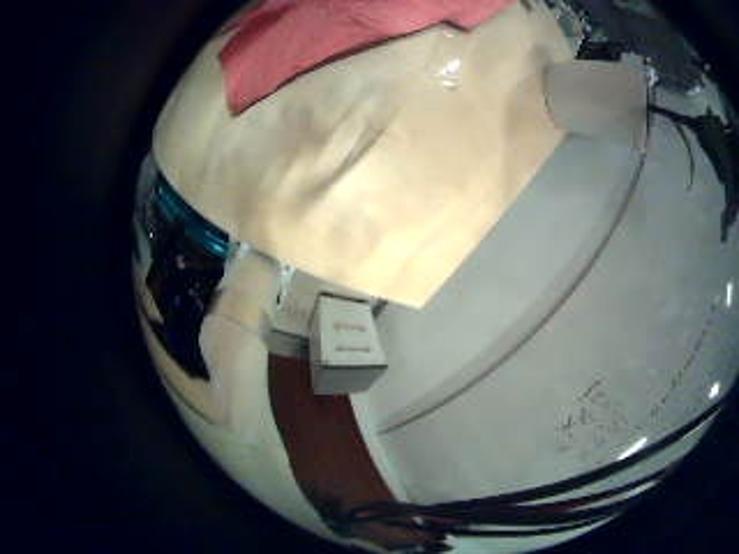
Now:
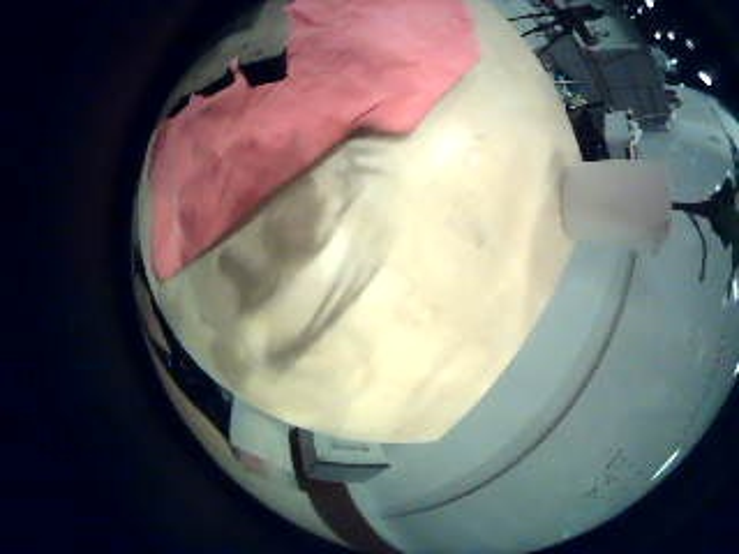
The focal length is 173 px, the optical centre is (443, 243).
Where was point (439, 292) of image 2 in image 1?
[418, 120]
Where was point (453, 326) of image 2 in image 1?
[431, 157]
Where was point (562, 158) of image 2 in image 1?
[547, 51]
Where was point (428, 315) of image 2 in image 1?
[408, 138]
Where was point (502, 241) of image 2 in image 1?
[477, 94]
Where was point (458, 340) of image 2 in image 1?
[436, 174]
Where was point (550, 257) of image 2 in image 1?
[534, 133]
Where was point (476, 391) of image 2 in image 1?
[458, 251]
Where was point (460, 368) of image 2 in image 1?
[440, 210]
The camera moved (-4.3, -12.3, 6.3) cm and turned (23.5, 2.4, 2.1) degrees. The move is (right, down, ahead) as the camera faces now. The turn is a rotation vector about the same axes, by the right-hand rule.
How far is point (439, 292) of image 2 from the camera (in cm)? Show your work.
In image 1: (418, 120)
Lens distortion: too large to triangulate
Depth by eye ≈ 18.3 cm
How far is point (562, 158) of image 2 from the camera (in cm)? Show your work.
In image 1: (547, 51)
Lens distortion: too large to triangulate
Depth by eye ≈ 29.3 cm
